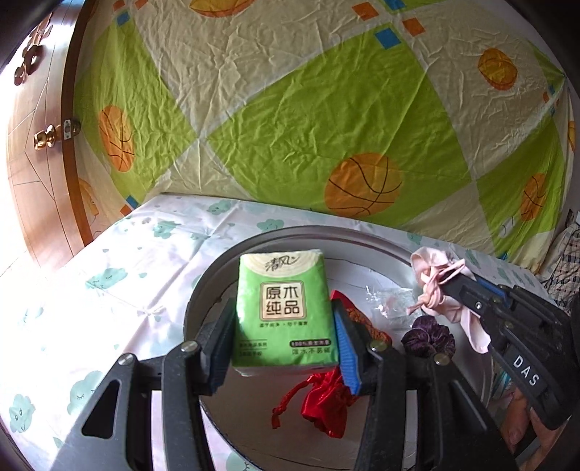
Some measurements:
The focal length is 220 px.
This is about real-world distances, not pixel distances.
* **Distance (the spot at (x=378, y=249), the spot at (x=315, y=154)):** 20.2 cm
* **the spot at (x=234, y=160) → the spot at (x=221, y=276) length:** 26.3 cm
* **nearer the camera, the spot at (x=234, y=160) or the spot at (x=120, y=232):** the spot at (x=120, y=232)
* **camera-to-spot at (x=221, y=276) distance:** 20.4 cm
